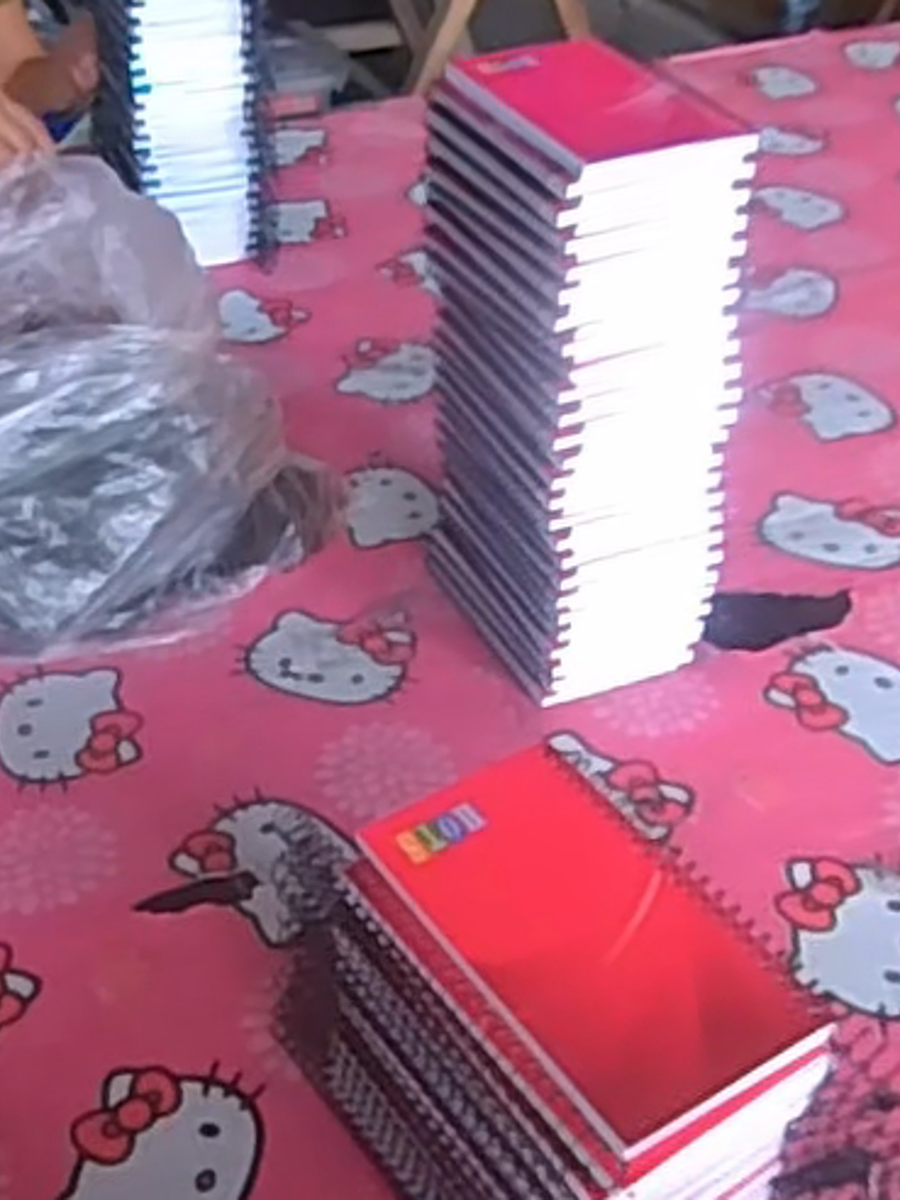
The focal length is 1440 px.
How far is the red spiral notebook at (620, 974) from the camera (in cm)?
43.5
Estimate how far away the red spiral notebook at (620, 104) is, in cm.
62.1
